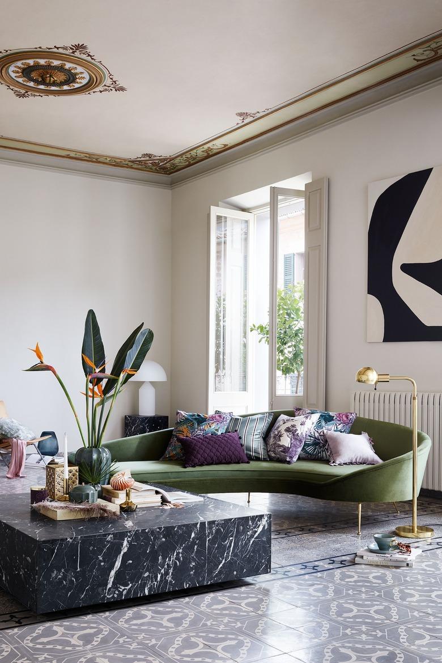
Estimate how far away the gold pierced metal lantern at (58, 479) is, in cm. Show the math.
Edges: (61, 462), (61, 498)
Physical span ≈ 17.5 cm
Span in the image = 498 - 462 = 36 px
Focal length ≈ 680 px
Distance = focal length × physical span / span in the image = 680 × 17.5 / 36 = 330.6 cm
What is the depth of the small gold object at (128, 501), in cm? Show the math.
Edges: (128, 487), (128, 512)
Physical span ≈ 11.9 cm
Span in the image = 512 - 487 = 25 px
Distance = focal length × physical span / span in the image = 680 × 11.9 / 25 = 323.7 cm
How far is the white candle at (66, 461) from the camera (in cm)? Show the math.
Edges: (65, 433), (65, 483)
Physical span ≈ 24.2 cm
Span in the image = 483 - 433 = 50 px
Distance = focal length × physical span / span in the image = 680 × 24.2 / 50 = 329.1 cm
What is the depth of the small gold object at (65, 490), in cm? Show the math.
Edges: (64, 476), (64, 501)
Physical span ≈ 12.2 cm
Span in the image = 501 - 476 = 25 px
Distance = focal length × physical span / span in the image = 680 × 12.2 / 25 = 331.8 cm
